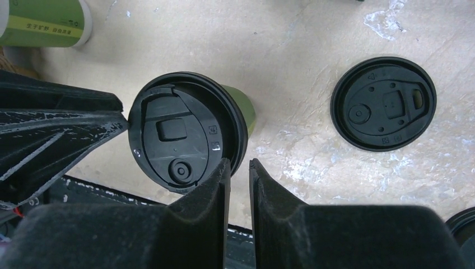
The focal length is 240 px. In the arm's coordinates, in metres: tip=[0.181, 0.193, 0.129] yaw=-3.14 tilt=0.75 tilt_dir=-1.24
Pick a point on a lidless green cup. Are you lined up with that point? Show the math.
Lidless green cup: at (40, 22)
Spot straight below the gripper: (245, 157)
Offset right in the image ≈ -0.216 m
Offset up in the image ≈ 0.108 m
Image right, in the arm's axes = (cos(yaw), sin(yaw)) = (cos(-3.14), sin(-3.14)) = (-1.000, -0.002)
Image up, in the arm's axes = (-sin(yaw), cos(yaw)) = (0.002, -1.000)
Move = offset right × image right + offset up × image up = -0.216 × (-1.000, -0.002) + 0.108 × (0.002, -1.000) = (0.216, -0.108) m
New position = tip + move = (0.181, 0.193) + (0.216, -0.108) = (0.397, 0.085) m
Distance to move = √(0.216² + (-0.108)²) = 0.241 m
Lined up (within 0.02 m)? 0.241 ≥ 0.02, so no
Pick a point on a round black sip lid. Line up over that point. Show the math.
Round black sip lid: at (383, 98)
Spot straight below the gripper: (245, 157)
Offset right in the image ≈ 0.102 m
Offset up in the image ≈ 0.038 m
Image right, in the arm's axes = (cos(yaw), sin(yaw)) = (cos(-3.14), sin(-3.14)) = (-1.000, -0.002)
Image up, in the arm's axes = (-sin(yaw), cos(yaw)) = (0.002, -1.000)
Move = offset right × image right + offset up × image up = 0.102 × (-1.000, -0.002) + 0.038 × (0.002, -1.000) = (-0.102, -0.038) m
New position = tip + move = (0.181, 0.193) + (-0.102, -0.038) = (0.079, 0.155) m
Distance to move = √((-0.102)² + (-0.038)²) = 0.109 m
Already lined up (within 0.02 m)? 0.109 ≥ 0.02, so no
